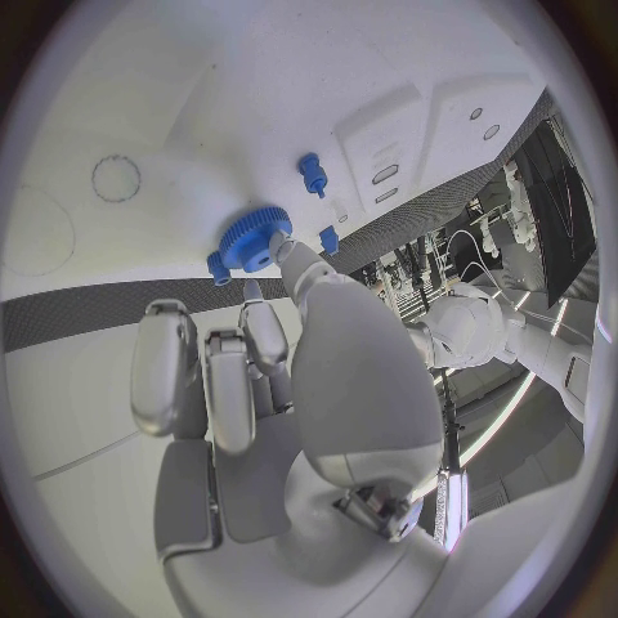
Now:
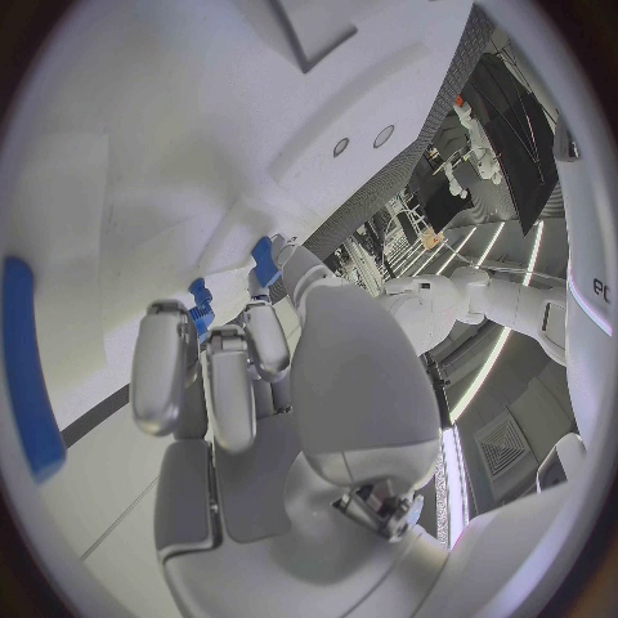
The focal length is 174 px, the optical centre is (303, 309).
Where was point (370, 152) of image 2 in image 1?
[476, 141]
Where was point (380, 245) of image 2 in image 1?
[419, 270]
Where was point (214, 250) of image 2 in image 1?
[365, 120]
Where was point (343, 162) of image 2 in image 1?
[464, 134]
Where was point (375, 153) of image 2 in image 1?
[477, 146]
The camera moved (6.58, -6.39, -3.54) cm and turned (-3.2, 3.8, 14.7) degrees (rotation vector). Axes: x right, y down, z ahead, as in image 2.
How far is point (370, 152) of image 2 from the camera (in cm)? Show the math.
In image 1: (476, 141)
Lens distortion: too large to triangulate
Depth by eye ≈ 12.2 cm
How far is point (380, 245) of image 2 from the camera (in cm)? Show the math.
In image 1: (419, 270)
Lens distortion: too large to triangulate
Depth by eye ≈ 69.1 cm
